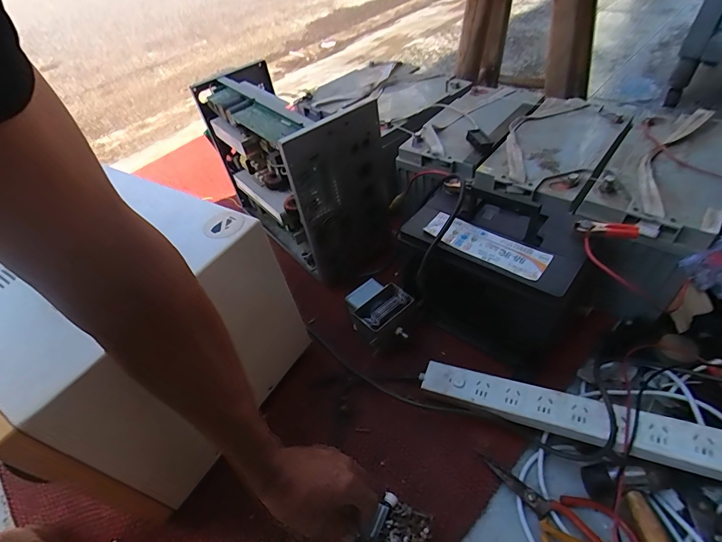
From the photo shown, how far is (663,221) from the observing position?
20.56 inches

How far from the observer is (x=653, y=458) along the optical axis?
1.523 feet

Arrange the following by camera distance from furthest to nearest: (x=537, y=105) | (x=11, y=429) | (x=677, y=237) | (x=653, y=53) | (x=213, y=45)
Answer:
1. (x=213, y=45)
2. (x=653, y=53)
3. (x=537, y=105)
4. (x=677, y=237)
5. (x=11, y=429)

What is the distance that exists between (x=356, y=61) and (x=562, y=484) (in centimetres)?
179.3

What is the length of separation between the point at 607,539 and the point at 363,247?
589 mm

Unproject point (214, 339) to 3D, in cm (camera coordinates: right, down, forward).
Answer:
(-12.2, 5.7, 32.1)

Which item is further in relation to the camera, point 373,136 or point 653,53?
point 653,53

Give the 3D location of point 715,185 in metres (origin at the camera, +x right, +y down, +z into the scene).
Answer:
(0.498, -0.120, 0.539)

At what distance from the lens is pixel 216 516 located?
52.2 cm

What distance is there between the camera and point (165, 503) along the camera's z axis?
50.7 cm

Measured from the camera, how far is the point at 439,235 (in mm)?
580

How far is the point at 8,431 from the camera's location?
0.331m

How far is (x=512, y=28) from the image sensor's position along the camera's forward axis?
5.775 feet

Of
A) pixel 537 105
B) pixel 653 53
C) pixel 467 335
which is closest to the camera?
pixel 467 335

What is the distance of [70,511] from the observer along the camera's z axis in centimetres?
57.2

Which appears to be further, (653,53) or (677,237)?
(653,53)

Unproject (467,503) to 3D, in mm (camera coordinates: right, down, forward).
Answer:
(142, 309, 512)

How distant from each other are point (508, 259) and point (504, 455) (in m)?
0.277

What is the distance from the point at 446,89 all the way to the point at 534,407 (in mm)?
742

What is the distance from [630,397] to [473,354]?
0.739 feet

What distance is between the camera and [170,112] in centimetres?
186.0

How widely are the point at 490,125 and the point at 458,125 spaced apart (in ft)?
0.201

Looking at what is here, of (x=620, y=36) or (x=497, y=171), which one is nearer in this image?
(x=497, y=171)
